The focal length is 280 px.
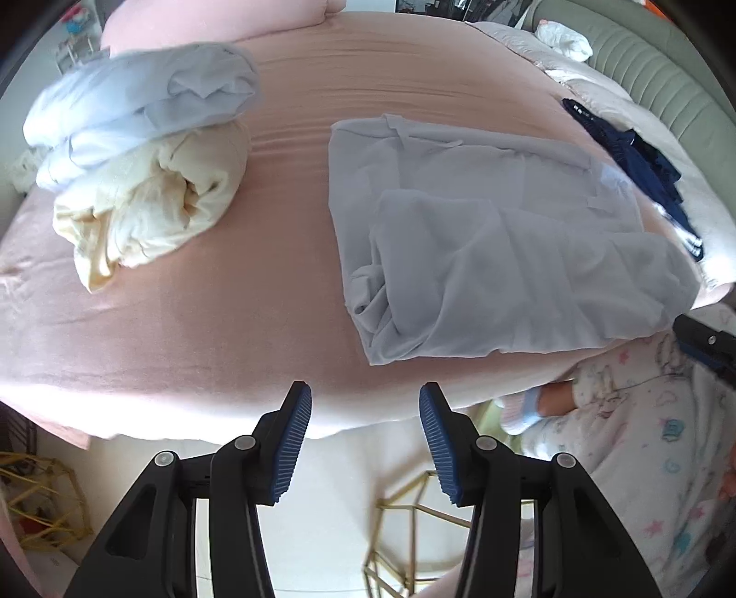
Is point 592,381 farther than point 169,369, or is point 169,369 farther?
point 592,381

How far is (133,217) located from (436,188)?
22.0cm

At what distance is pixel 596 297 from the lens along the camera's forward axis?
0.471 ft

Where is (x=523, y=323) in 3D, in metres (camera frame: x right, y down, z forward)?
(0.085, 0.005, 0.134)

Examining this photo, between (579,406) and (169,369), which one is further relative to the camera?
(579,406)

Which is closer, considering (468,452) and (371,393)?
(468,452)

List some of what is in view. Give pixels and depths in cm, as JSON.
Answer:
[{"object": "grey clothes", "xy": [497, 244], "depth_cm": 13.2}, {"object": "pink bed", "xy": [221, 322], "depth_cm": 15.6}]

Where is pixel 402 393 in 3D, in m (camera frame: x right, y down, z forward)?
(0.022, 0.045, 0.157)

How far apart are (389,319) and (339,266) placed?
5.5cm

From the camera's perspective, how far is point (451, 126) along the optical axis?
0.227m

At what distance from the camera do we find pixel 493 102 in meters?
0.279

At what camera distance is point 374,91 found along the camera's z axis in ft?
0.872

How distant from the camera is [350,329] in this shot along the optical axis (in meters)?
0.158

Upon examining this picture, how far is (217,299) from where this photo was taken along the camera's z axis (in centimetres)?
16.1

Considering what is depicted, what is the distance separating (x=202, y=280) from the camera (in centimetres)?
16.6

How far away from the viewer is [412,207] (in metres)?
0.136

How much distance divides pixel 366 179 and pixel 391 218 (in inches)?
3.23

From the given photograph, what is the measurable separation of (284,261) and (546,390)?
45.0cm
